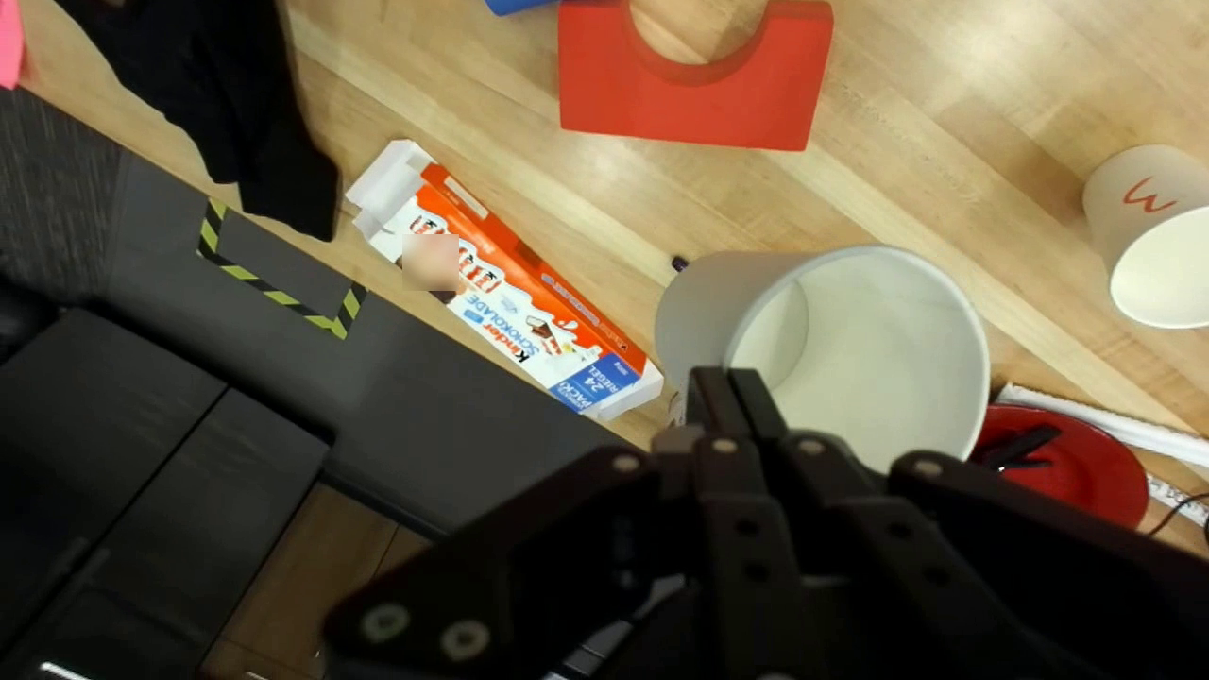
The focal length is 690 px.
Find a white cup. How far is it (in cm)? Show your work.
Position in the image: (1148, 187)
Endpoints: (1146, 145), (1146, 324)
Apparent size = 324 - 145 = 179 px
Physical size: about 10.4 cm
Depth = focal length * physical size / apparent size = 690 * 10.4 / 179 = 40.1 cm
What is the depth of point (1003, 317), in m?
0.499
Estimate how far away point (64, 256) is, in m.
2.096
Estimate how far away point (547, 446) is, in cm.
232.1
